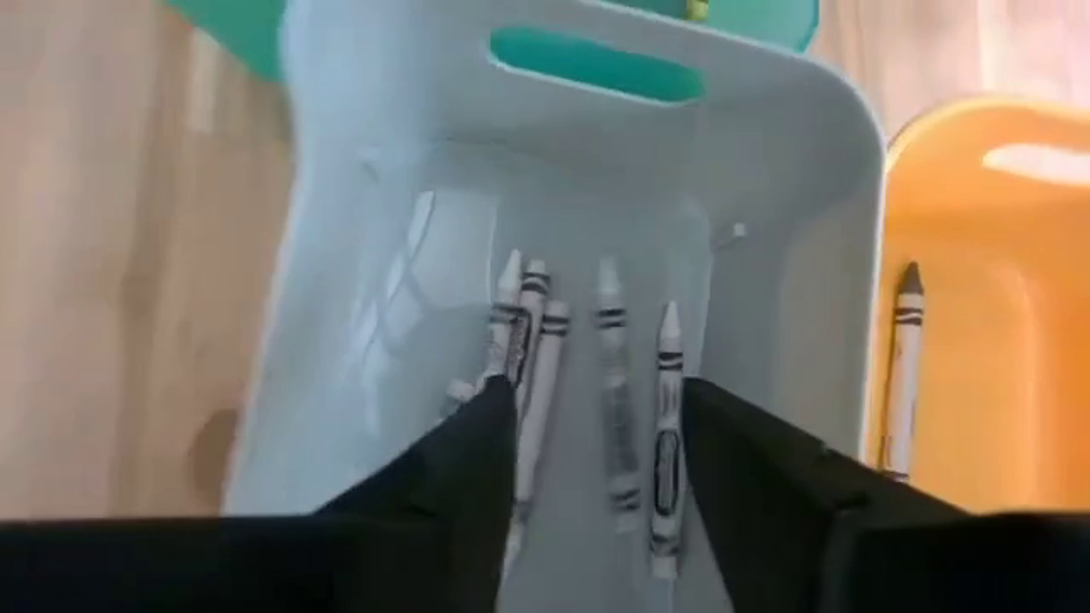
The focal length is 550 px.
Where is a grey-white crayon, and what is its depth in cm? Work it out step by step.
Location: (619, 419)
Edge pixels: (605, 259), (627, 531)
Span in the image = √((627 - 605)² + (531 - 259)²) = 273 px
Real span ≈ 9.4 cm
Distance from the camera = focal length × real span / span in the image = 550 × 9.4 / 273 = 18.9 cm
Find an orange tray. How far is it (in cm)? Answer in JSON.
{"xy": [990, 223], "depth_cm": 19.5}
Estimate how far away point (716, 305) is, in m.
0.19
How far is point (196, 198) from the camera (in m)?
0.18
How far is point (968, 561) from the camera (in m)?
0.04
